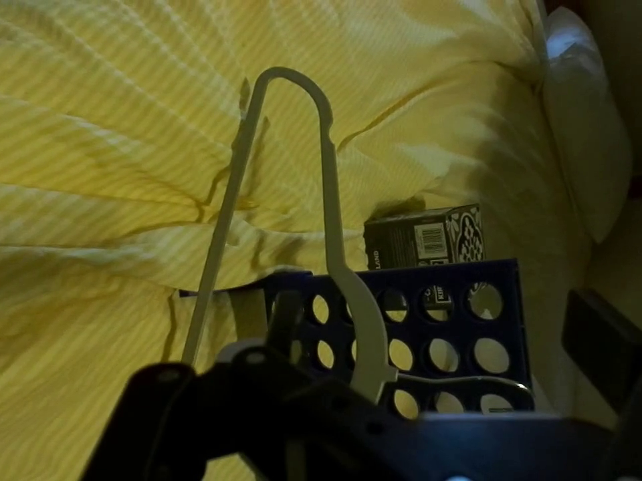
Operator: Could you check if the point at (358,89) is closer to the camera than 100cm? (Y/N)
Robot: Y.
Operator: Looking at this photo, what's the depth of the point at (633,316) in centimetres?
Robot: 158.3
Operator: Please report the distance between the lens and the point at (198,322). Give it in centimetres.
Robot: 34.3
Operator: How far back from the lens is the point at (445,318) in centimetres?
Robot: 31.7
